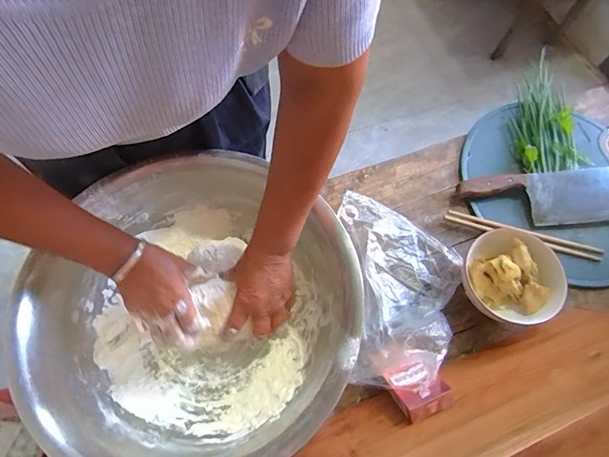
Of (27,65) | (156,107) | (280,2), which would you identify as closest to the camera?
(27,65)

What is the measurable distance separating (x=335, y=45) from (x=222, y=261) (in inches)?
13.69

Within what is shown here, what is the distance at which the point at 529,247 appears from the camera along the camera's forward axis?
0.559 metres

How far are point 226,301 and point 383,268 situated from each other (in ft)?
0.792

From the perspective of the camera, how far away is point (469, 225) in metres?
0.629

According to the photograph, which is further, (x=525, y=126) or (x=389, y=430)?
(x=525, y=126)

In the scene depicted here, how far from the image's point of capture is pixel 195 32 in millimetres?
235

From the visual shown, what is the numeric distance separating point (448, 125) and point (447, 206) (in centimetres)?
96.4

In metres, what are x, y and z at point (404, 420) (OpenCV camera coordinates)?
(0.116, 0.222, 0.447)

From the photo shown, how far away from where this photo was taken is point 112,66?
0.235m

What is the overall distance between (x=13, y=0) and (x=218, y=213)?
1.373 feet

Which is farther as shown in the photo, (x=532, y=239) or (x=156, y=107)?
(x=532, y=239)

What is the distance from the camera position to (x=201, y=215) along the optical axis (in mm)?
596

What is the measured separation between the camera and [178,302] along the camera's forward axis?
17.43 inches

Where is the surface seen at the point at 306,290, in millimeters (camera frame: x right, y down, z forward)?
(4, 91, 573)

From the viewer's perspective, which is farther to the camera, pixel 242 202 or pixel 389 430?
pixel 242 202

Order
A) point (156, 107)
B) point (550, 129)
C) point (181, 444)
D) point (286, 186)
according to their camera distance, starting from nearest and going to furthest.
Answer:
point (156, 107) < point (286, 186) < point (181, 444) < point (550, 129)

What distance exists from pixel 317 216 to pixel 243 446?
29.0 cm

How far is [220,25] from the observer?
23.8cm

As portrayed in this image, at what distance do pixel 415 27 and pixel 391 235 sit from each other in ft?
4.483

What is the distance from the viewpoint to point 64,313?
49.9cm

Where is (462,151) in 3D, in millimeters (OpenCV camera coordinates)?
(288, -141, 698)

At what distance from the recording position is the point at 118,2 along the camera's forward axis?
20.7 cm
